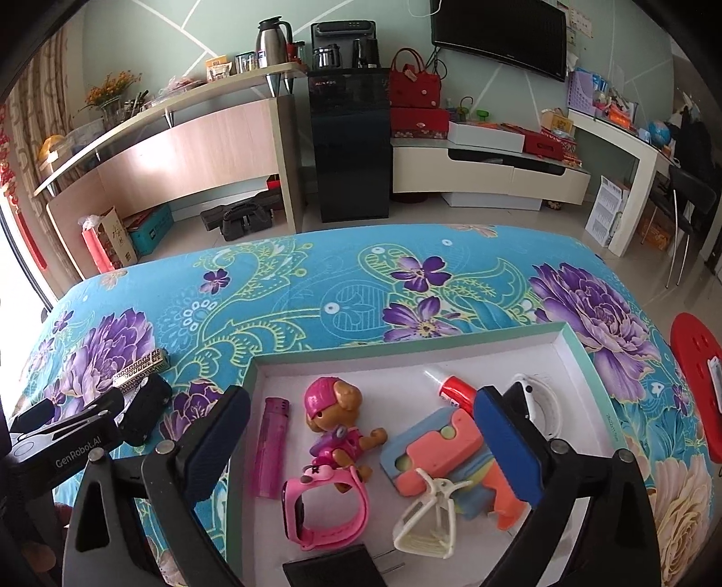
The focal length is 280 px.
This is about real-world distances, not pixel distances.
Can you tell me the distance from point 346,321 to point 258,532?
200mm

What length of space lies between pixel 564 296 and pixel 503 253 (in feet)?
0.321

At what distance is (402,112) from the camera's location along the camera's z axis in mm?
1063

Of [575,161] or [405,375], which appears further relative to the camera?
[575,161]

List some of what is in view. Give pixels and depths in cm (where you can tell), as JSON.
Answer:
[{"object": "cloth-covered table", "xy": [315, 289], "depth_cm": 29.3}, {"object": "white shallow box", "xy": [582, 356], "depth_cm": 18.9}, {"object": "red stool", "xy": [695, 361]}, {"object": "purple lighter", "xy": [271, 444], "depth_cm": 17.7}]

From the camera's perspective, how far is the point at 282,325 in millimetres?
264

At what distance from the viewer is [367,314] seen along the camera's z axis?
270mm

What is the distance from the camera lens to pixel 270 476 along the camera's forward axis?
16.1 centimetres

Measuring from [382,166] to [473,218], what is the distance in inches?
21.28

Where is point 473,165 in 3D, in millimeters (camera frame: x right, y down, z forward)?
(541, -692, 1106)

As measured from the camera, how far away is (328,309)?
27.4 centimetres

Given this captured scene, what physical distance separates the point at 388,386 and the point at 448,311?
0.103 metres

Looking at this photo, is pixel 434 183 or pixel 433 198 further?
pixel 433 198

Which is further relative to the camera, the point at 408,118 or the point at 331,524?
the point at 408,118

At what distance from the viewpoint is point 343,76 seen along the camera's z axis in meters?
0.768

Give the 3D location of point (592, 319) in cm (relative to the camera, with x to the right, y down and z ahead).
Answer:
(27.6, 1.0, 24.2)

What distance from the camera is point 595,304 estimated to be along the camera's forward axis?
0.257 meters

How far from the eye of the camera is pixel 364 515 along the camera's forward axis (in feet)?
0.411
